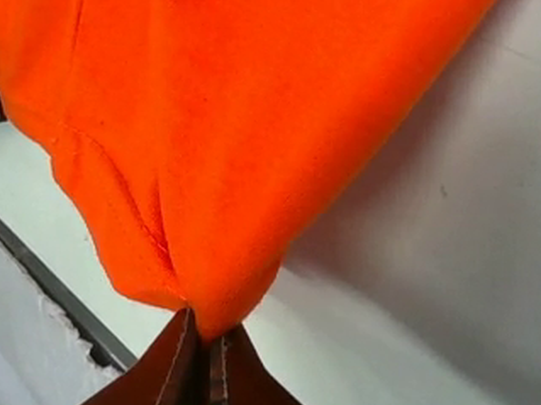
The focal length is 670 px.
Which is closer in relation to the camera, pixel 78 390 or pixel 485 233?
pixel 485 233

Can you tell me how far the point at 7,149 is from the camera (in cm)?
28.1

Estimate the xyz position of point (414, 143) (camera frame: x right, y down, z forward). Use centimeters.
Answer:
(3.0, -1.2, 14.0)

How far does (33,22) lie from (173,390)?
0.155 meters

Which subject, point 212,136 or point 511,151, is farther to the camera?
point 212,136

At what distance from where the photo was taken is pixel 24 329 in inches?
13.12

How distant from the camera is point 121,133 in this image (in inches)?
7.40

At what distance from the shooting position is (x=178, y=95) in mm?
160

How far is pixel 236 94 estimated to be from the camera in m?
0.150

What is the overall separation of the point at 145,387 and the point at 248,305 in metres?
0.046

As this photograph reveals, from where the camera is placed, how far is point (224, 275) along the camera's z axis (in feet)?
0.443

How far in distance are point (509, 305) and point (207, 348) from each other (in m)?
0.062

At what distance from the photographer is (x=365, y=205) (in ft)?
0.506

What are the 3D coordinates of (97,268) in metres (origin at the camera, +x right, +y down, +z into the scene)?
(-0.068, 0.026, 0.258)

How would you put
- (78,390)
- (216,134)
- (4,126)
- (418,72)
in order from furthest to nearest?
(78,390) → (4,126) → (216,134) → (418,72)

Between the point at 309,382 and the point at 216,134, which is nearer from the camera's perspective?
the point at 216,134

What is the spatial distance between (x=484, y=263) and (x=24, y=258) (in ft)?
0.780

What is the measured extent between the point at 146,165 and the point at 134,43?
1.30 inches

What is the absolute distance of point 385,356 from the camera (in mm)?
164

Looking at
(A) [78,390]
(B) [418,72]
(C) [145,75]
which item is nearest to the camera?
(B) [418,72]

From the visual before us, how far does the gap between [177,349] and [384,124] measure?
2.32 inches

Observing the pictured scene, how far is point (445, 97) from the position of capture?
13.2 centimetres

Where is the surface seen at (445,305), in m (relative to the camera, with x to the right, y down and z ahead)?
(0.038, 0.023, 0.147)
